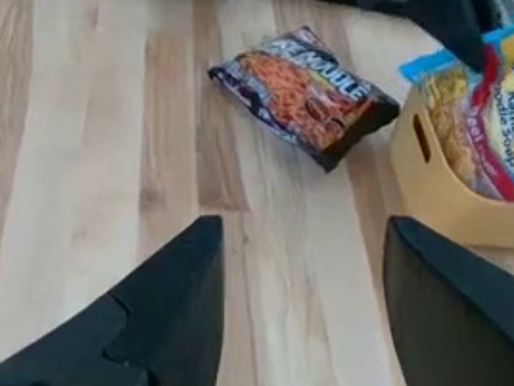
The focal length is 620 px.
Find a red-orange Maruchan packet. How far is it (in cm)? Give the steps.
Location: (323, 108)
Edge pixels: (253, 48), (360, 138)
Span in pixels = √((360 − 253)² + (138 − 48)²) = 140 px
Real span ≈ 11.9 cm
Depth = focal length × real span ÷ span in pixels = 620 × 11.9 ÷ 140 = 52.7 cm
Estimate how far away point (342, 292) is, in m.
0.455
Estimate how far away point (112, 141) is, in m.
0.481
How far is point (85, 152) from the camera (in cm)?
46.6
